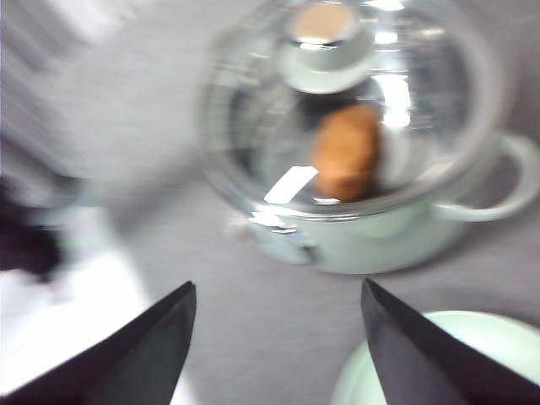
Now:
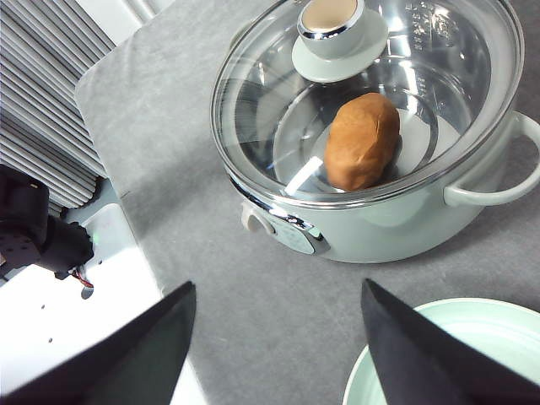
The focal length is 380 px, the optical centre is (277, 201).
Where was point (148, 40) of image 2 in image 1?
[132, 38]
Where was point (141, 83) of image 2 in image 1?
[123, 83]
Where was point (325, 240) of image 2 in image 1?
[315, 250]
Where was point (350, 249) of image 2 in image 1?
[342, 260]
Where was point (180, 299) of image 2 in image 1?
on the gripper
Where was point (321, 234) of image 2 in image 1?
[312, 245]
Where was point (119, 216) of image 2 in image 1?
[94, 220]
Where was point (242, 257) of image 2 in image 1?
[228, 265]
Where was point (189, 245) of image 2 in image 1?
[173, 252]
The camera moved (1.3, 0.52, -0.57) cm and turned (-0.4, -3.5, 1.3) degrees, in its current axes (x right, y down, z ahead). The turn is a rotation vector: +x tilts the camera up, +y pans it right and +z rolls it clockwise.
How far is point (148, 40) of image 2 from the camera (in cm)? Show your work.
In image 1: (132, 38)
Lens distortion: small
Without the rotation = (132, 38) rotated by (0.4, 3.5, -1.3) degrees = (154, 41)
Parallax in x = 154 − 148 = 6 px, too small to triangulate
Depth by eye ≈ 69.1 cm
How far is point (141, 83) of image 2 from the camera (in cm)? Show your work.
In image 1: (123, 83)
Lens distortion: small
Without the rotation = (123, 83) rotated by (0.4, 3.5, -1.3) degrees = (147, 86)
Parallax in x = 147 − 141 = 6 px, too small to triangulate
Depth by eye ≈ 64.0 cm
